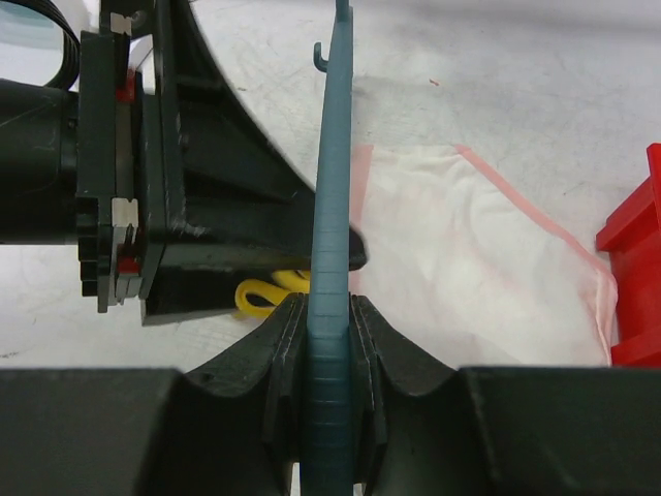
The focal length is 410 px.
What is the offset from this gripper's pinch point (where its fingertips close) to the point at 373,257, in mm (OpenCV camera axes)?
(38, -10, 168)

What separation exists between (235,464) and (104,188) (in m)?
0.095

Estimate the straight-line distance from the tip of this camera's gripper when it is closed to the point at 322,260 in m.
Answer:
0.039

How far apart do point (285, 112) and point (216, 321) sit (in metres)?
0.216

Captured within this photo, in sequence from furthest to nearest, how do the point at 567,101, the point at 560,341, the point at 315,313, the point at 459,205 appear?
the point at 567,101, the point at 459,205, the point at 560,341, the point at 315,313

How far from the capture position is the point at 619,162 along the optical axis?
13.36 inches

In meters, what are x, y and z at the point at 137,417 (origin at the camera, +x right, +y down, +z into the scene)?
(-0.015, 0.013, 0.032)

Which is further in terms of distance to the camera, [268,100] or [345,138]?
[268,100]

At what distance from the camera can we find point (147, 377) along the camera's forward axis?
34 millimetres

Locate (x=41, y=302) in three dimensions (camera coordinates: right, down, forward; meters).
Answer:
(-0.234, 0.045, 0.328)

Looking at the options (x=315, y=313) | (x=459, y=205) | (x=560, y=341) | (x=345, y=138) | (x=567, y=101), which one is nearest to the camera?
(x=315, y=313)

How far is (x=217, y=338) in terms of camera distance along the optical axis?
0.301 metres

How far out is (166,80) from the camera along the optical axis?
12.7 centimetres

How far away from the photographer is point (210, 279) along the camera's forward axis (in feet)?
0.601

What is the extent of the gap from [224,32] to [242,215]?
415 millimetres

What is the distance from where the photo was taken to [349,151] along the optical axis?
132mm

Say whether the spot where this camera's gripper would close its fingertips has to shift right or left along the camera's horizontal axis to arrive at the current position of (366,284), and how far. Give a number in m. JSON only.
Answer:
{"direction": "right", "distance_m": 0.031}

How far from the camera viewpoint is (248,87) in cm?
42.2

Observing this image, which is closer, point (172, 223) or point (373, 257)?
point (172, 223)

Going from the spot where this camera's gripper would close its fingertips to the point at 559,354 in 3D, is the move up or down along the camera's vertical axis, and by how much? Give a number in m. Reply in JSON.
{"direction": "down", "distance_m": 0.055}

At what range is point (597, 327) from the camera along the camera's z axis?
11.01 inches

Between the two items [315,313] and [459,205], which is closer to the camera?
[315,313]

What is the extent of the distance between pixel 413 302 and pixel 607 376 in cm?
27.0

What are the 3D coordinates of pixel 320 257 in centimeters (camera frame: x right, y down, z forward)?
(-0.2, 0.3, 11.4)

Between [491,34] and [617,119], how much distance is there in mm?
155

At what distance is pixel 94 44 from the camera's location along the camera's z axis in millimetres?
134

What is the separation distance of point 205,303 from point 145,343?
0.155m
